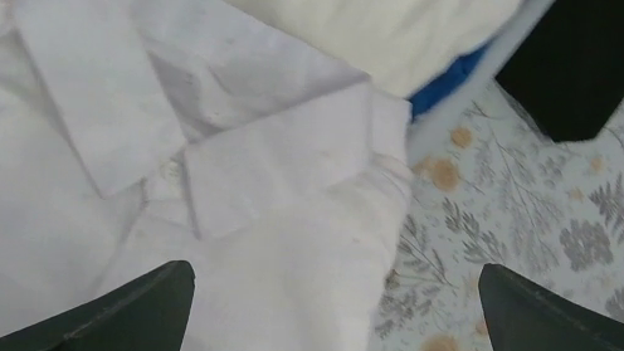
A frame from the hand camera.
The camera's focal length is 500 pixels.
(1) In which lateral direction, left or right, does the white fabric near (x=281, y=199) sit relative to the gripper?
Solution: left
(2) What's the remaining forward stroke to the white fabric near (x=281, y=199) (cm)? Leave out the unit.
Solution: 8.1
